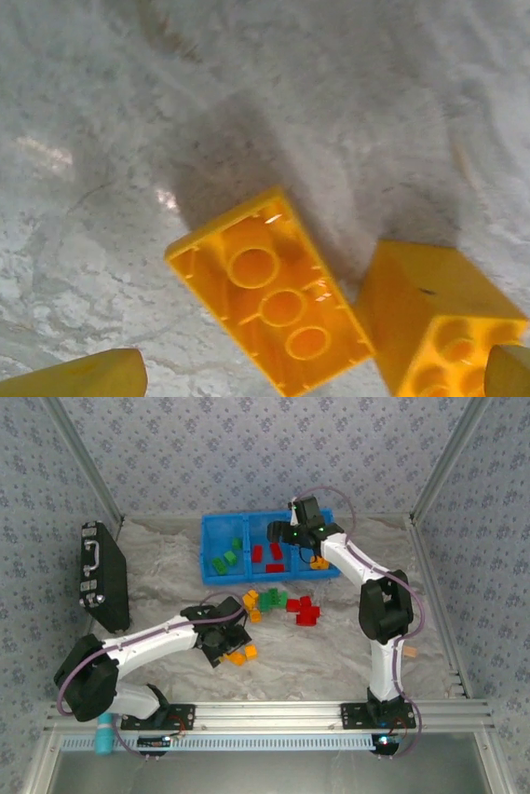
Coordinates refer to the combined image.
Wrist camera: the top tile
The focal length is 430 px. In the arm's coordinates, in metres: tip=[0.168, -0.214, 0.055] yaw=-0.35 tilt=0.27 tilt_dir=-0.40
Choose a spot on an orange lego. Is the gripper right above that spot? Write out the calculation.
Orange lego: pixel (431, 323)
Going straight down, the gripper lands at: (287, 300)
Gap right in the image ≈ 0.033 m
Gap up in the image ≈ -0.001 m
Image right, in the arm's axes = (cos(yaw), sin(yaw)) = (cos(-0.35), sin(-0.35)) = (0.939, -0.343)
Image up, in the arm's axes = (-sin(yaw), cos(yaw)) = (0.343, 0.939)
Move = gap right · image right + gap up · image up = 0.033 · (0.939, -0.343) + (-0.001) · (0.343, 0.939) = (0.031, -0.012) m
Goal = tip + move = (0.168, -0.214) + (0.031, -0.012) = (0.199, -0.226) m
Length of the move = √(0.031² + (-0.012)²) = 0.033 m
Lined up (within 0.02 m)? 0.033 ≥ 0.02, so no
